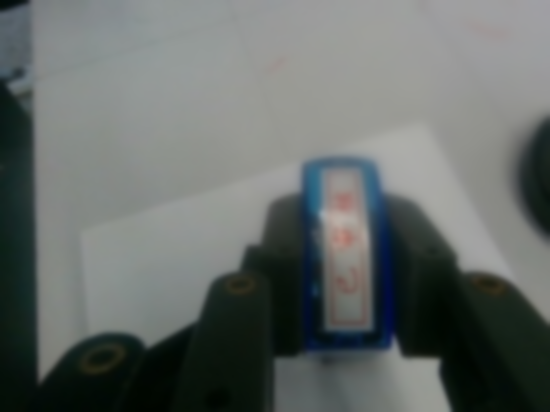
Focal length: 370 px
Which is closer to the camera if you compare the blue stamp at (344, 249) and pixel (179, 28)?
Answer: blue stamp at (344, 249)
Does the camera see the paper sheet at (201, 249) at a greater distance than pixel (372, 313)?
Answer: Yes
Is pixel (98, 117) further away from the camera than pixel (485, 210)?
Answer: Yes
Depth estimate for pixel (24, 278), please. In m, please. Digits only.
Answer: 0.163
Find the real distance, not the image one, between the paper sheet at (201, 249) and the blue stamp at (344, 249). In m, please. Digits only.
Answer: 0.076
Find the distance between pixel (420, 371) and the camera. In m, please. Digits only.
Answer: 0.117
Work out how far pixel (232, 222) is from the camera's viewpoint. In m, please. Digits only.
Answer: 0.149
